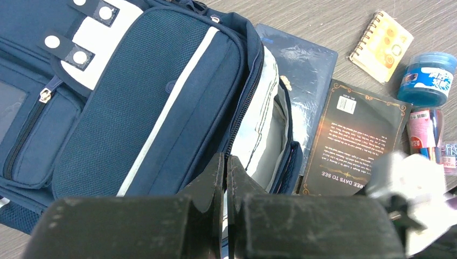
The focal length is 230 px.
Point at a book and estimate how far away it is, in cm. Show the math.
Location: (378, 52)
Endpoints: (366, 72), (396, 22)
Size in the image = √((396 - 366)² + (72 - 22)²) = 58 px
Physical size ≈ 10.8 cm
Distance = focal length × physical size / size in the image = 230 × 10.8 / 58 = 42.8 cm
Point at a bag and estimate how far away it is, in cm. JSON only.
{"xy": [142, 90], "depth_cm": 22.5}
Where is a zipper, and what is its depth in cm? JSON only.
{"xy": [44, 96], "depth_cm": 26.7}
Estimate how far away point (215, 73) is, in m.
0.218
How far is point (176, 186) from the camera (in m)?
0.201
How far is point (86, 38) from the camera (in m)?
0.258
